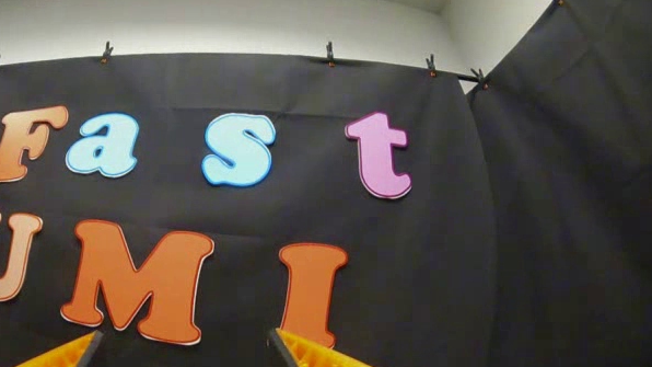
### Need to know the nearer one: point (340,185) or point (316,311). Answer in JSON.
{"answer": "point (316,311)"}

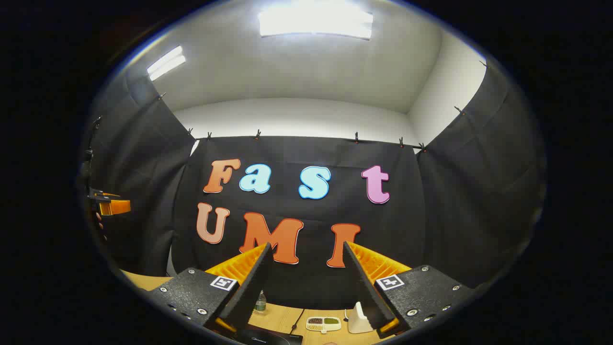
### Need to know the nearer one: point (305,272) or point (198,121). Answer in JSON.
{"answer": "point (305,272)"}

